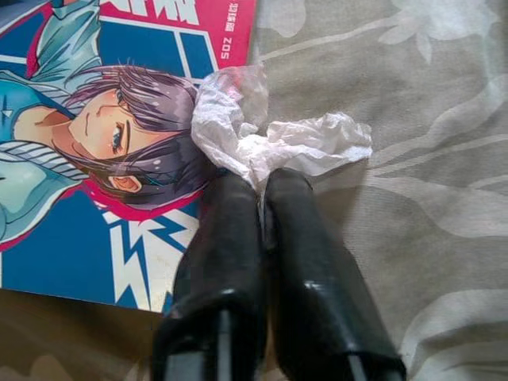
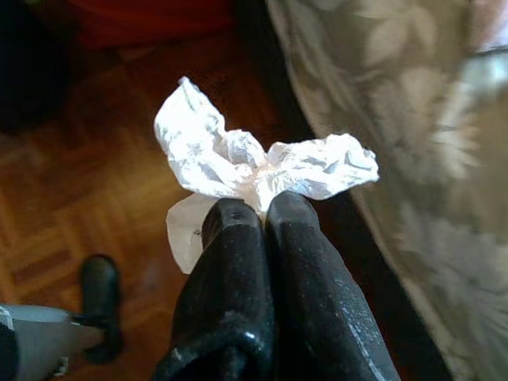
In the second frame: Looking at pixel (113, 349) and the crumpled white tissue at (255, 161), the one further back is pixel (113, 349).
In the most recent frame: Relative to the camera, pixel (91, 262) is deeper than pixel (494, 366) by thirty-one centimetres.
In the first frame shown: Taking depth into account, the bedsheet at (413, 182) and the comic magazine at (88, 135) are eleven centimetres apart.
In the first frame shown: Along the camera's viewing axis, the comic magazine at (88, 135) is ten centimetres out.
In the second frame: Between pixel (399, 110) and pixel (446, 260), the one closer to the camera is pixel (399, 110).
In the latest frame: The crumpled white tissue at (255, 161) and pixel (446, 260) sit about thirty-one centimetres from each other.
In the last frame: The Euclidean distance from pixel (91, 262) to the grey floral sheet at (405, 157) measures sixty-one centimetres.
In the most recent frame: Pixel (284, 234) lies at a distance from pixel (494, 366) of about forty-two centimetres.
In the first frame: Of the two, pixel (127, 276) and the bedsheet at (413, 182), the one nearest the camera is pixel (127, 276).
